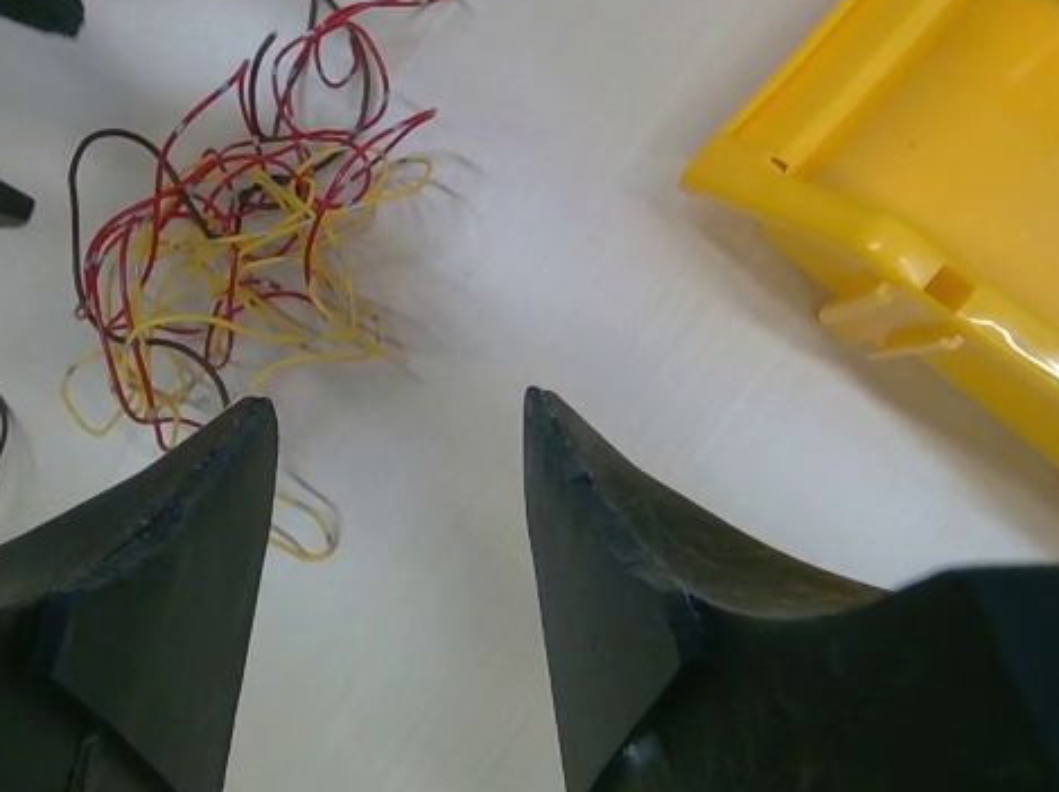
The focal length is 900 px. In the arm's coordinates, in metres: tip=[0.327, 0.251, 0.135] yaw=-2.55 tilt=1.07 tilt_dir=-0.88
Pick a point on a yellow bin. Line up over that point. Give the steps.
Yellow bin: pixel (944, 154)
Spot straight below the gripper: (481, 434)
Offset right in the picture ≈ 0.128 m
Offset up in the picture ≈ 0.073 m
Picture right, in the arm's axes = (cos(yaw), sin(yaw)) = (cos(-2.55), sin(-2.55)) = (-0.830, -0.558)
Picture up, in the arm's axes = (-sin(yaw), cos(yaw)) = (0.558, -0.830)
Move = offset right × picture right + offset up × picture up = 0.128 × (-0.830, -0.558) + 0.073 × (0.558, -0.830) = (-0.066, -0.132) m
Target = tip + move = (0.327, 0.251) + (-0.066, -0.132) = (0.261, 0.119) m
Length of the move = √((-0.066)² + (-0.132)²) = 0.148 m
Already lined up (within 0.02 m)? 0.148 ≥ 0.02, so no
